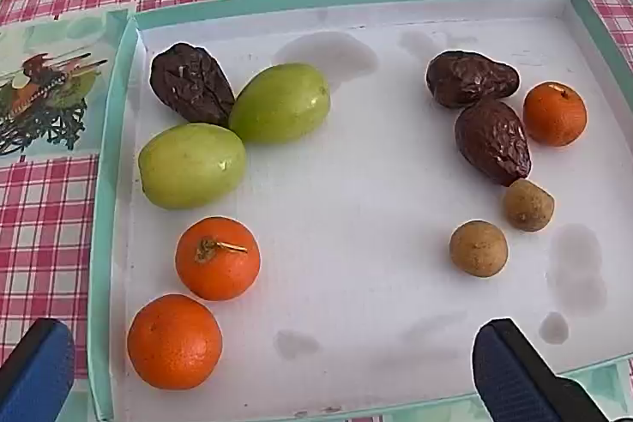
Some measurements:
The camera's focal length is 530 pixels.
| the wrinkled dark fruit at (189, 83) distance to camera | 10.3 inches. |
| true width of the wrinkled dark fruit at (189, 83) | 1.9 inches. |
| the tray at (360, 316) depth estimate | 8.6 inches. |
